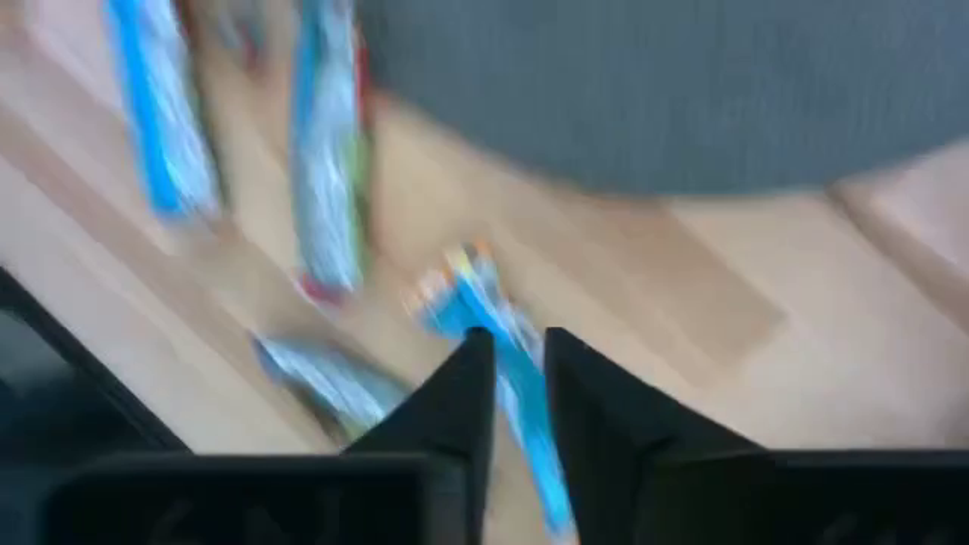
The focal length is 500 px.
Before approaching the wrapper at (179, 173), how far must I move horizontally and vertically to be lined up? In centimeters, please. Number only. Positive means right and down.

[-14, -2]

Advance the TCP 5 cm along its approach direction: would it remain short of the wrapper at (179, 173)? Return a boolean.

true

